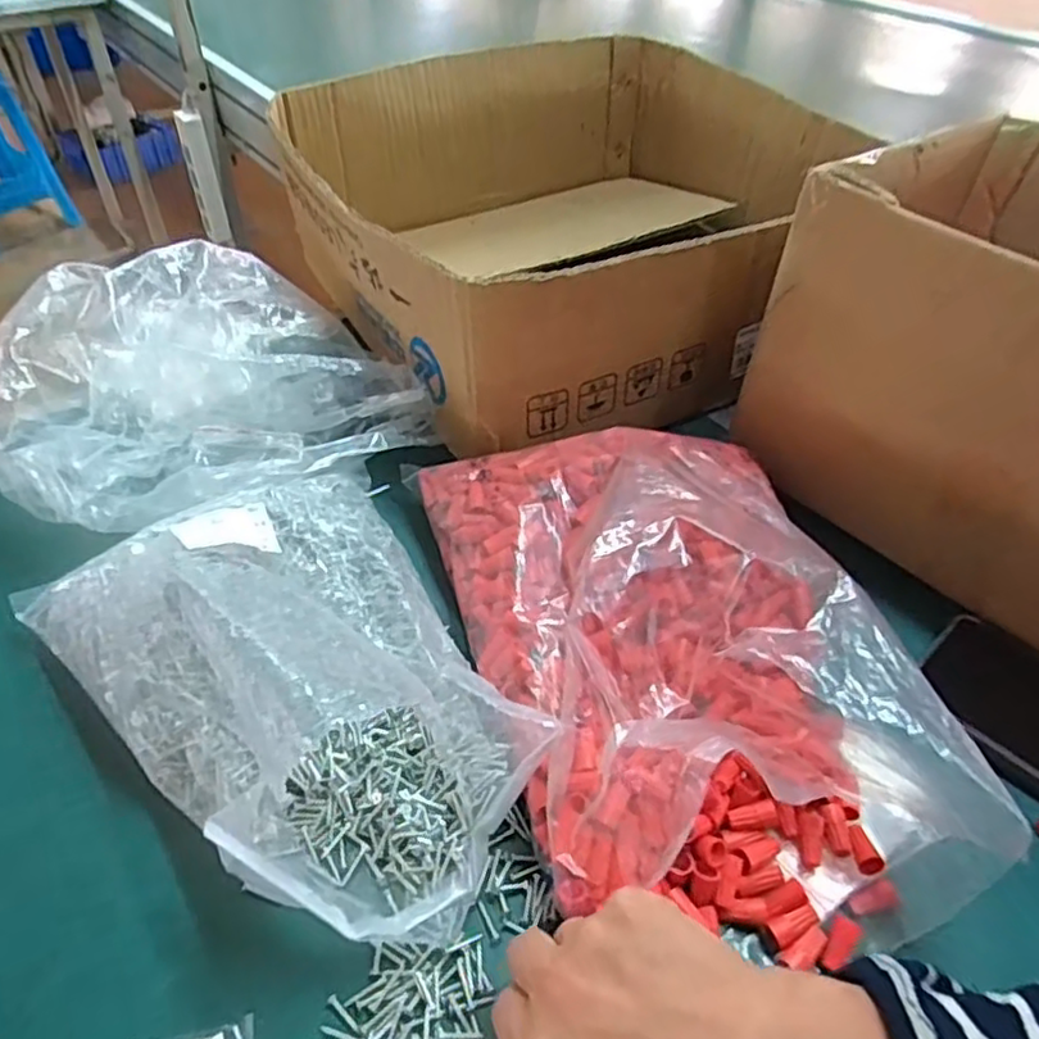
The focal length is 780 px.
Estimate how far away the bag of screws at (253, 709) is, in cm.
39.6
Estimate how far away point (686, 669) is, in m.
0.365
